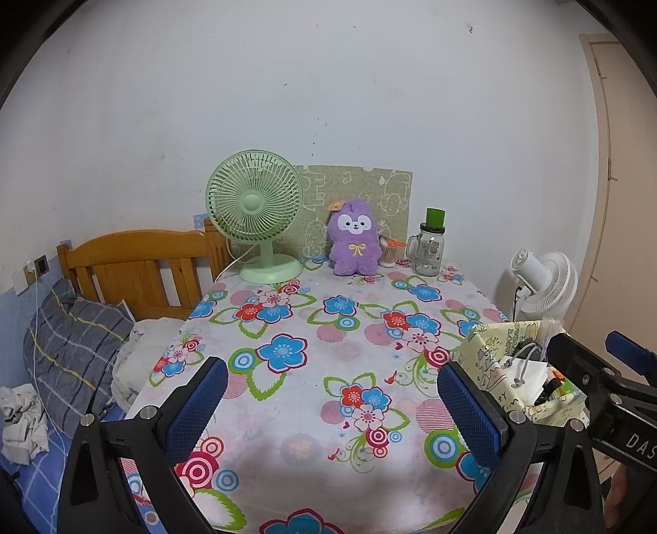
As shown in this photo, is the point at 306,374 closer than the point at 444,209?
Yes

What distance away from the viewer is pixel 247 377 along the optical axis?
340mm

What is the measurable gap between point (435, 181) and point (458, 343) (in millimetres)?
525

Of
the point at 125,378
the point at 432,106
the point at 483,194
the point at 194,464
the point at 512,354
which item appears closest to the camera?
the point at 194,464

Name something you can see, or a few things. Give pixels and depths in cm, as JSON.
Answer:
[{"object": "flowered table", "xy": [320, 329], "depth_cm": 45.4}, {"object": "purple plush toy", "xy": [355, 240], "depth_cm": 64.6}, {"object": "wooden bed headboard", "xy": [136, 262], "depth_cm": 71.1}, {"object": "green lid", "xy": [435, 218], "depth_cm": 61.3}, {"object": "green desk fan", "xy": [259, 217], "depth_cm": 50.3}]

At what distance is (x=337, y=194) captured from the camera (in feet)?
2.318

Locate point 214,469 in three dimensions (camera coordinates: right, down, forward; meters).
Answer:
(-0.129, 0.202, 0.204)

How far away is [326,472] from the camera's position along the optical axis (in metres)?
0.218

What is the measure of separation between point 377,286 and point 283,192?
310 mm

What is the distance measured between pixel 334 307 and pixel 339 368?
177 millimetres

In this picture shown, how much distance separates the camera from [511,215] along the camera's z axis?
743 millimetres

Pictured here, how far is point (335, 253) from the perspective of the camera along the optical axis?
659 mm

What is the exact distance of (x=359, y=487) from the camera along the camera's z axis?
0.200m

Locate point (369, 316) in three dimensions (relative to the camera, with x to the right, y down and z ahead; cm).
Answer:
(7.5, 5.7, 49.4)

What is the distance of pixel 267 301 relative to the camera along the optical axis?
21.22 inches

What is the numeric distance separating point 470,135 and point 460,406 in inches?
33.91

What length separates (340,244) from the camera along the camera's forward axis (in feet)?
2.146

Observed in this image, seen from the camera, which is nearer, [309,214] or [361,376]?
[361,376]
